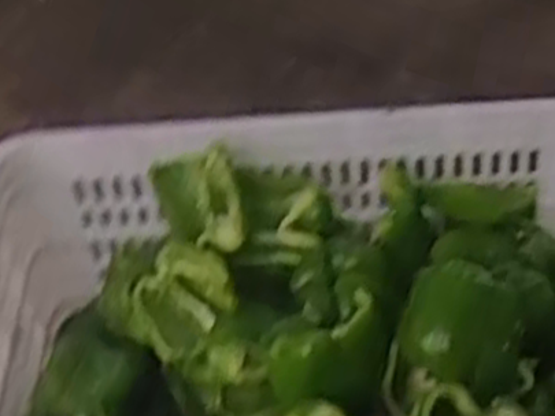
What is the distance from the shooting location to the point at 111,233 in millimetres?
998

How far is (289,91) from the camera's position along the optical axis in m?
1.512

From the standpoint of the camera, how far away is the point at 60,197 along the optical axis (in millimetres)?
961

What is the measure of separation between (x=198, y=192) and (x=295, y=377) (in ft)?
0.668

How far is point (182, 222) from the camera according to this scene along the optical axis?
0.936 metres

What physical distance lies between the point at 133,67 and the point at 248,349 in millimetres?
874

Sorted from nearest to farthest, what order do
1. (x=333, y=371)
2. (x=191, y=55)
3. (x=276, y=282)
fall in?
(x=333, y=371) < (x=276, y=282) < (x=191, y=55)

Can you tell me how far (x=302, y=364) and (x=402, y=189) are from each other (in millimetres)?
222

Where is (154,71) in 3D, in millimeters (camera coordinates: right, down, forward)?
(-181, -200, 1578)

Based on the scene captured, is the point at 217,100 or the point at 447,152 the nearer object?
the point at 447,152

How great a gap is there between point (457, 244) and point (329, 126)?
0.497 ft

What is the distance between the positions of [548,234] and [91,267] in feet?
1.383

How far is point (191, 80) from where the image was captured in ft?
5.095

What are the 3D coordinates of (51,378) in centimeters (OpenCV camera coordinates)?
(-17.6, 13.3, 86.3)

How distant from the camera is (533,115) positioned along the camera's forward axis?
0.927 m

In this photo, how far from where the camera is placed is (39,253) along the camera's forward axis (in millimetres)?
992

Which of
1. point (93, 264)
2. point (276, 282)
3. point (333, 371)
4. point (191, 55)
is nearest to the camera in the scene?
point (333, 371)

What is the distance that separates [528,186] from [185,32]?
2.268ft

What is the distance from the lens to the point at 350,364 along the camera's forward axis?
0.774 meters

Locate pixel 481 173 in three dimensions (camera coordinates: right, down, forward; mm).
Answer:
(186, -32, 968)

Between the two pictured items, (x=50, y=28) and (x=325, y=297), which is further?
(x=50, y=28)

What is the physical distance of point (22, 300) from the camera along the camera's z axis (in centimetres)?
99.2

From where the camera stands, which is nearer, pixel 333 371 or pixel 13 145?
pixel 333 371
